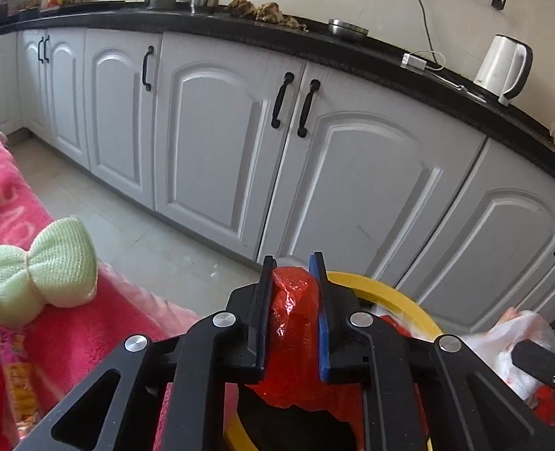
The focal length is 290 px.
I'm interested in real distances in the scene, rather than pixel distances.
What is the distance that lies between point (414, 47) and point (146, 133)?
95.9 centimetres

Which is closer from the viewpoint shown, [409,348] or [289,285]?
[409,348]

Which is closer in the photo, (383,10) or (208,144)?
(208,144)

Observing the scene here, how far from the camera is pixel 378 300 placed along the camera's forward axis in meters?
0.34

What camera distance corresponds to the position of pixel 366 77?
18.14 inches

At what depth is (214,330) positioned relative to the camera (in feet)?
0.25

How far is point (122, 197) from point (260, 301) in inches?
45.84

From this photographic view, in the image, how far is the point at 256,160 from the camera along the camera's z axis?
0.67 m

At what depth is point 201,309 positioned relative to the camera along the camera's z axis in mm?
835

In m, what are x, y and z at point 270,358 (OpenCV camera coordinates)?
(-0.003, 0.044, 0.087)

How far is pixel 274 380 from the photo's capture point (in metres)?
0.09

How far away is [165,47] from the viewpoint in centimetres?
58.4

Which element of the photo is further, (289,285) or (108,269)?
(108,269)

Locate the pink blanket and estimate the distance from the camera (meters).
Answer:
[73, 344], 0.158 meters

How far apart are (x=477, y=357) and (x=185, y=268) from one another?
0.95m

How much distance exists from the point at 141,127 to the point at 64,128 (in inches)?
22.64

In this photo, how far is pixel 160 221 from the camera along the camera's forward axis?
1036mm

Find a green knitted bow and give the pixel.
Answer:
(45,270)

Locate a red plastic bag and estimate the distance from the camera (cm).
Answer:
(294, 340), 8.7 cm

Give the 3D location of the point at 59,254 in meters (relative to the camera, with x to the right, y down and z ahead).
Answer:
(-0.169, 0.027, 0.174)
